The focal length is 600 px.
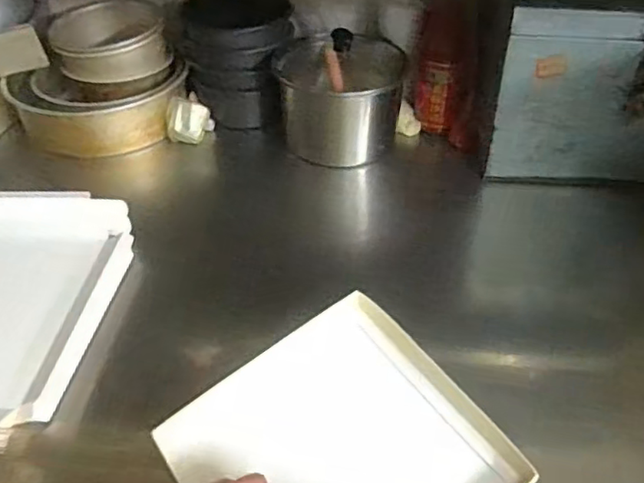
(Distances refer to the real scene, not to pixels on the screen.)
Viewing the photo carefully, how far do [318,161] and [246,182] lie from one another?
11.9cm

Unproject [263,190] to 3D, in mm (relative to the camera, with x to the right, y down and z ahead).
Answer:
(-87, -80, 926)

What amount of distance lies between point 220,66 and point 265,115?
10.1 centimetres

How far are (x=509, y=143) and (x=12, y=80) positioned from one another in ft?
2.33

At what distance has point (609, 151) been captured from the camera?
2.576ft

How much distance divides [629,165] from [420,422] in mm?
498

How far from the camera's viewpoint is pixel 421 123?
0.90 meters

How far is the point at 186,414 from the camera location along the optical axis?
0.53m

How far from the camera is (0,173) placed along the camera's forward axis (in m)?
0.94

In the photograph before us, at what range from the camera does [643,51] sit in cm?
67.0

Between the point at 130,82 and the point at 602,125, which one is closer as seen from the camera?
the point at 602,125

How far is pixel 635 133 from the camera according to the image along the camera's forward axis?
75.9cm

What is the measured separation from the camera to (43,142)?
0.89m

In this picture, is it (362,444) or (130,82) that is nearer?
(362,444)

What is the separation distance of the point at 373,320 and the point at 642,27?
449 millimetres

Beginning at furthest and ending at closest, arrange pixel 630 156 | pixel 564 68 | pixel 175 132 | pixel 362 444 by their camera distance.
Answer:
pixel 175 132 → pixel 630 156 → pixel 564 68 → pixel 362 444

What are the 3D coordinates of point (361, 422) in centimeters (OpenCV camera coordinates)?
(3.6, 15.9, 55.8)

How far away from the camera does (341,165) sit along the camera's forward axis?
34.87 inches

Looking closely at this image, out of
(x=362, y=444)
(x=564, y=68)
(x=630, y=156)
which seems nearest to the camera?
(x=362, y=444)

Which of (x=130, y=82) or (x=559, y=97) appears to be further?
(x=130, y=82)

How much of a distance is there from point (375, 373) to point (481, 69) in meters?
0.49

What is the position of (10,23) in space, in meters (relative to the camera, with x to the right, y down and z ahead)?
(-0.432, -0.306, 0.844)

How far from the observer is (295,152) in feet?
2.90
